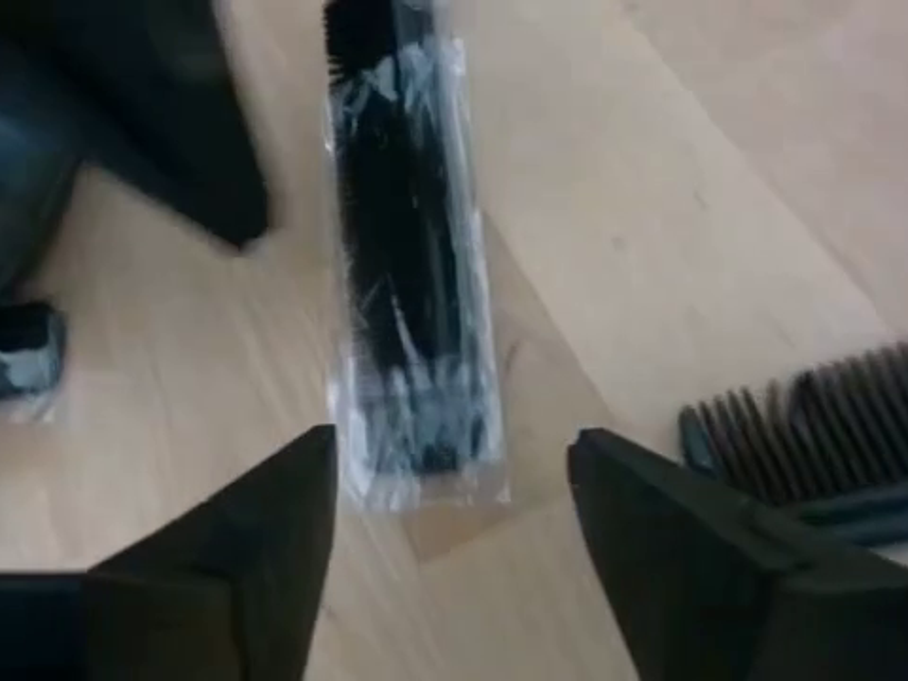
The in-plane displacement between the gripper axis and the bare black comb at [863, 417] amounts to 6.7 centimetres right and 0.9 centimetres up.
